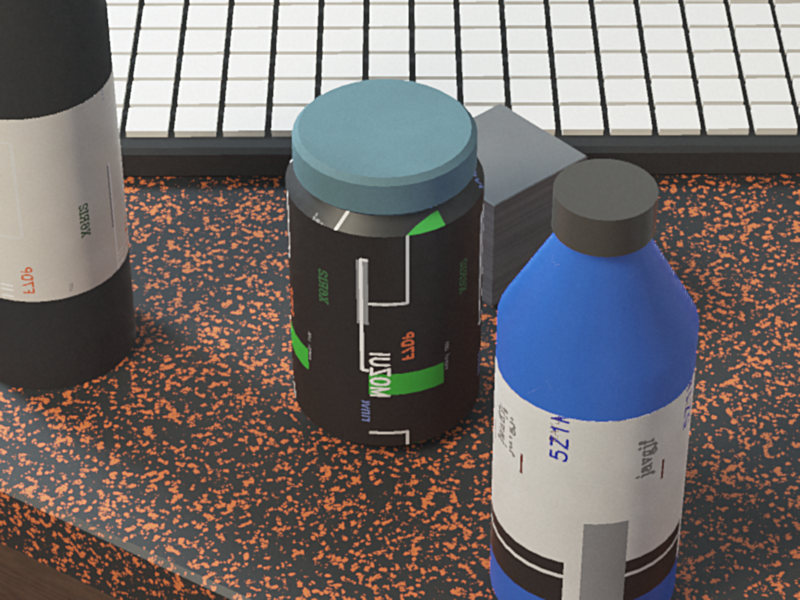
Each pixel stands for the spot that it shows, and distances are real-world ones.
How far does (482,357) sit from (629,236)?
0.195 m

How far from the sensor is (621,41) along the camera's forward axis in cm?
101.8

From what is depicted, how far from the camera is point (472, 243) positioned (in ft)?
2.648

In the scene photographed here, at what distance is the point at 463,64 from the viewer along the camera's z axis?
1005 millimetres

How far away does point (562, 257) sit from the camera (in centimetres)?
71.0

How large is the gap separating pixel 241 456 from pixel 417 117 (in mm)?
135

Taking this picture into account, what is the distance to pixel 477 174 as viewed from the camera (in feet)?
2.648

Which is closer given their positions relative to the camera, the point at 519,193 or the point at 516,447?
the point at 516,447

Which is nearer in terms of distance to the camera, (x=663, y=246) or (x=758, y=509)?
(x=758, y=509)

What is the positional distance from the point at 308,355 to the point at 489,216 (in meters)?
0.095

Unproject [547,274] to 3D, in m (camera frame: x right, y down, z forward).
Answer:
(0.043, -0.007, 0.714)

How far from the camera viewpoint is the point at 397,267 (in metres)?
0.792

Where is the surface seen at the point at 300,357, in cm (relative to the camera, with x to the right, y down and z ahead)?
(-3.4, 2.0, 83.9)

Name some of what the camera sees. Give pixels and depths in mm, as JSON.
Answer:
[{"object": "bottle", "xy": [592, 400], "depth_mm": 715}]

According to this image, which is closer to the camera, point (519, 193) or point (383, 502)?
point (383, 502)

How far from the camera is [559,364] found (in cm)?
71.2

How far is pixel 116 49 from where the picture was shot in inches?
39.92

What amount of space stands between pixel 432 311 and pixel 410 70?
0.221 meters
